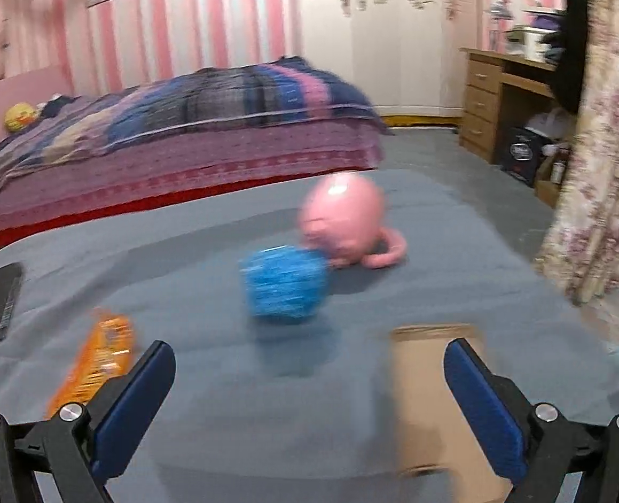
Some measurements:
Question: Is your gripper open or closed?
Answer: It is open.

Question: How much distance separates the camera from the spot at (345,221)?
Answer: The camera sees the spot at (345,221) at a depth of 11.4 inches.

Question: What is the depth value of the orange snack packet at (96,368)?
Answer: The estimated depth of the orange snack packet at (96,368) from the camera is 8.4 inches.

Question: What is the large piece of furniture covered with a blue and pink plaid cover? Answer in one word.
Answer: Bed

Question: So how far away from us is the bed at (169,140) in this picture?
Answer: The estimated depth of the bed at (169,140) from the camera is 40.8 inches.

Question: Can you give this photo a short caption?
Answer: Colourful objects on grey cloth

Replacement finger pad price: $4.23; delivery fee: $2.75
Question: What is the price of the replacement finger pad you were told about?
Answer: The replacement finger pad costs $4.23.

